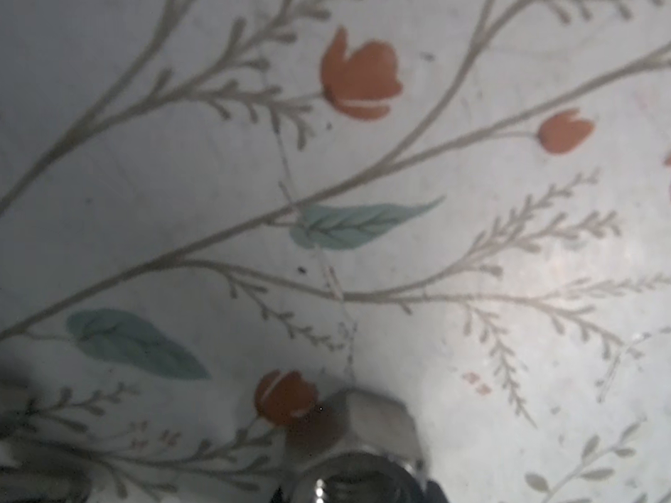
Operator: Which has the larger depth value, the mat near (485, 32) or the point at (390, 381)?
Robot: The point at (390, 381) is further.
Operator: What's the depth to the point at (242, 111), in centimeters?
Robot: Somewhere near 6.8 cm.
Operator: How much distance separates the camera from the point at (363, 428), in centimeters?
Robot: The camera is 8.2 cm from the point at (363, 428).
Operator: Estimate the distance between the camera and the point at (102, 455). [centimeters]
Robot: 9.1 cm.
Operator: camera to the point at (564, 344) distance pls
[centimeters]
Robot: 8.5 cm.
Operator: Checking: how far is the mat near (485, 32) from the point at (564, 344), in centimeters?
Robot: That's roughly 5.3 cm.
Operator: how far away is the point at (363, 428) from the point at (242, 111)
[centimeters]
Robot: That's roughly 5.2 cm.
